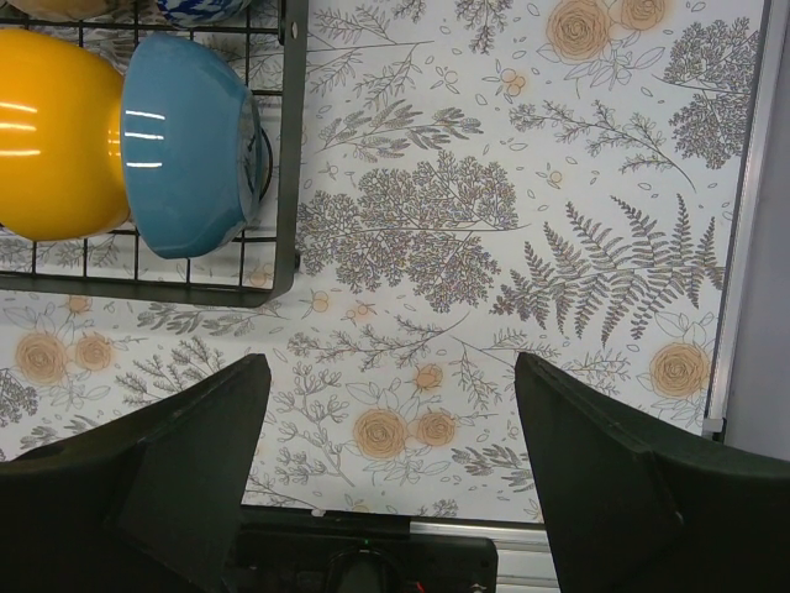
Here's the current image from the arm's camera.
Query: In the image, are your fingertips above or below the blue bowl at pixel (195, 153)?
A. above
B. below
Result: B. below
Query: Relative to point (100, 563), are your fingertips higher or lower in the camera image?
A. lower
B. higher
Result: B. higher
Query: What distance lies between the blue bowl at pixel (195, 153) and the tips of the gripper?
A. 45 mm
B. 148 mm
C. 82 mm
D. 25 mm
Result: B. 148 mm
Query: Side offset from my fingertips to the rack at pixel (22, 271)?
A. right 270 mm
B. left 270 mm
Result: B. left 270 mm
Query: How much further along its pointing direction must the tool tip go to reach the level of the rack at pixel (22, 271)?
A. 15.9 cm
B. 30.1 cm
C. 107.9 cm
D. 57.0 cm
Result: A. 15.9 cm
